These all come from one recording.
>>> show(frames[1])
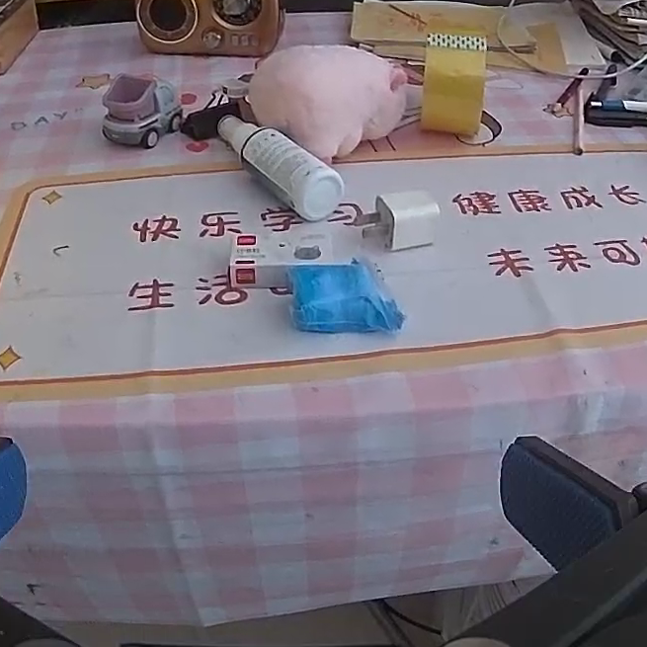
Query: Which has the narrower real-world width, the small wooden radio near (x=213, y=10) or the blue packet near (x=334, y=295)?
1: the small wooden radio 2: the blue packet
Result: 2
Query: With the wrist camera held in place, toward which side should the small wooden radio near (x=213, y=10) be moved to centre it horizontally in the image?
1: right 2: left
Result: 1
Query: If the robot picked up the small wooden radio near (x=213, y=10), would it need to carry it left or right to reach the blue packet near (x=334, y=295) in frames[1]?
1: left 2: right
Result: 2
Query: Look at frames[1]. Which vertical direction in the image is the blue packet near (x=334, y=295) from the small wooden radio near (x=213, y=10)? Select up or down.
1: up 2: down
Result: 2
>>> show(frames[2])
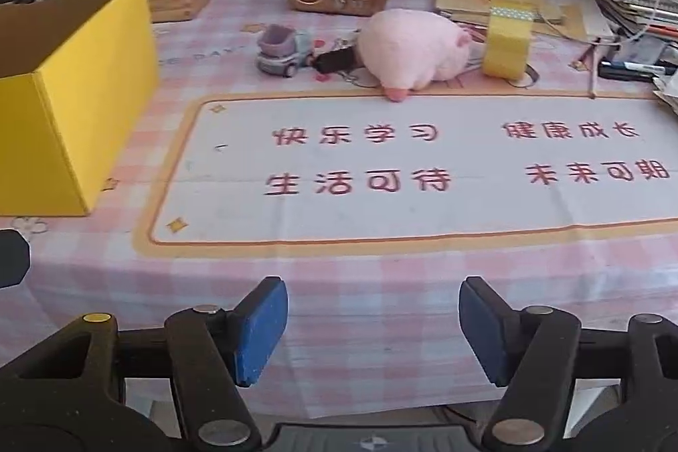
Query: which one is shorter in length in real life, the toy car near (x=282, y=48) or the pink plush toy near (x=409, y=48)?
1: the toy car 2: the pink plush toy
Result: 1
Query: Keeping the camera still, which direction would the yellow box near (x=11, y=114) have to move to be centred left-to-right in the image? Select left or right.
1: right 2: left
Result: 1
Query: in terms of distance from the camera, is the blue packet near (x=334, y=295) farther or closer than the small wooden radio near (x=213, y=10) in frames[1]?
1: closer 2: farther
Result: 1
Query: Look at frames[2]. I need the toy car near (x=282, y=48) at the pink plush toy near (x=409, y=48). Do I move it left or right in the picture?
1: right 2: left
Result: 1
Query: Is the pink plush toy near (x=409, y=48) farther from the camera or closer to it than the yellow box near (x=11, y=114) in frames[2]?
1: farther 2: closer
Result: 1
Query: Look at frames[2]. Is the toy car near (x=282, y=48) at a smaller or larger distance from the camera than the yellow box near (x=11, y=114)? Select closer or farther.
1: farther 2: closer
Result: 1
